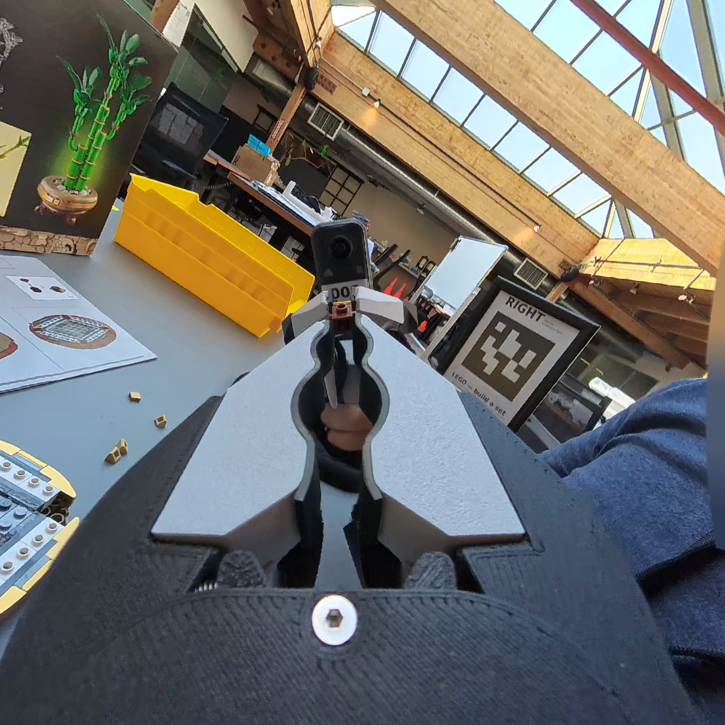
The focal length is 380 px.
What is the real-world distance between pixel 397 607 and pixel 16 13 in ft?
1.51

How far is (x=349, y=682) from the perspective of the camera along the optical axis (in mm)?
45

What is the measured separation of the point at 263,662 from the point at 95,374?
0.34 m

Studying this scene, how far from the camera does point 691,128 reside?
4.95m

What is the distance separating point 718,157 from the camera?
16.160ft

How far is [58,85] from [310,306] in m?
0.36

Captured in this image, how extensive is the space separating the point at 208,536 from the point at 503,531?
1.97 inches

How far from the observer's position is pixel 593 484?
284 millimetres

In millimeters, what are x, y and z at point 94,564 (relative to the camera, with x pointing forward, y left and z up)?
(59, 43, -32)

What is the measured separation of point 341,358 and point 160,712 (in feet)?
0.63

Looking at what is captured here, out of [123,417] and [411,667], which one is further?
[123,417]

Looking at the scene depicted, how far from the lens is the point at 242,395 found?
94 millimetres

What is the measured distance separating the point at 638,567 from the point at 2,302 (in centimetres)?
49.1

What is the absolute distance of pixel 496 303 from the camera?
90.0 centimetres

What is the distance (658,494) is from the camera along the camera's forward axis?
249 millimetres

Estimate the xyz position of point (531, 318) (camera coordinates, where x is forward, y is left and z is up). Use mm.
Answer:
(841, -363, 95)

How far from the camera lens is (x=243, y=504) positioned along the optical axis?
0.07 meters

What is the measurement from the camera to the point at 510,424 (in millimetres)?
835

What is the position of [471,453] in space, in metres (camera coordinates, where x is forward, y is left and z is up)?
(0.080, -0.022, -0.019)

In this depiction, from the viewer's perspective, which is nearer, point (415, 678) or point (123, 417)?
point (415, 678)
